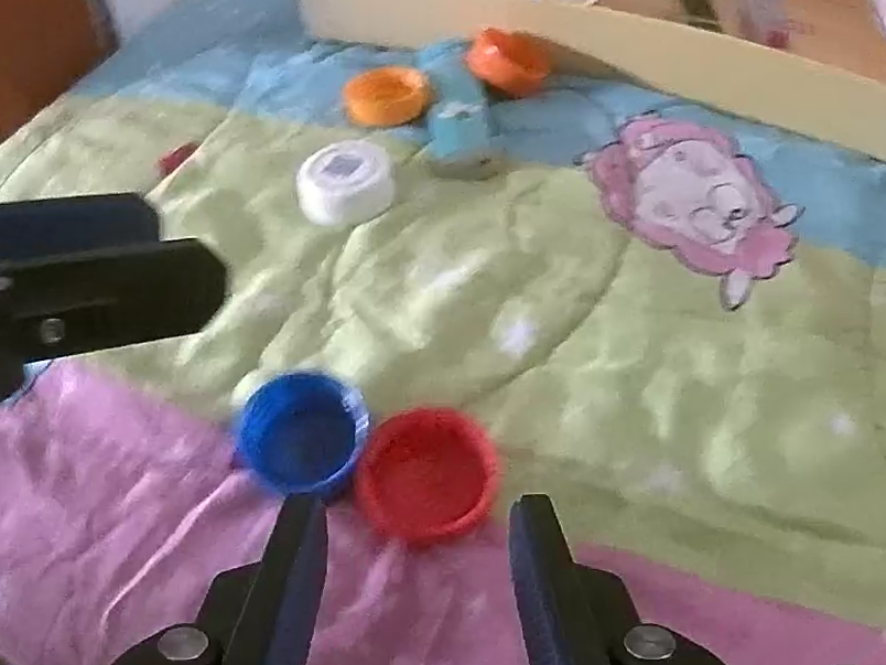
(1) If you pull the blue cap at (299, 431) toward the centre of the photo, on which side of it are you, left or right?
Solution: right
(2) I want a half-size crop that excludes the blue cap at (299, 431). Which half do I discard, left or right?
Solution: left
